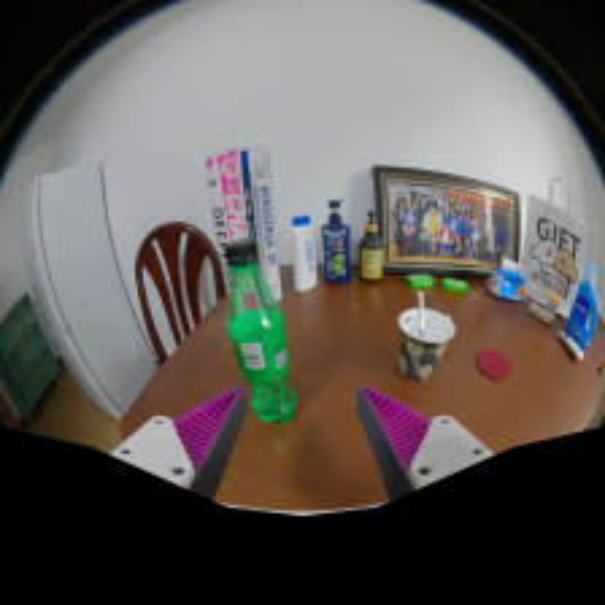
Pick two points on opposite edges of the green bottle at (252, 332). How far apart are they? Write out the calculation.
Physical size ≈ 5.2 cm
Edges: (231, 336), (282, 328)
Apparent size = √((282 − 231)² + (336 − 328)²) = 52 px
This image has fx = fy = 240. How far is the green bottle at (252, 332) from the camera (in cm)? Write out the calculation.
Distance from the camera = focal length × physical size / apparent size = 240 × 5.2 / 52 = 24.0 cm
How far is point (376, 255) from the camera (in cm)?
64.2
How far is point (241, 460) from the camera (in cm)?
25.1
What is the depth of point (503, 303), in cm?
51.2
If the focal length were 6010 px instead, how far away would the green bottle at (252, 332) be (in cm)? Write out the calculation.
Distance from the camera = focal length × physical size / apparent size = 6010 × 5.2 / 52 = 601.0 cm
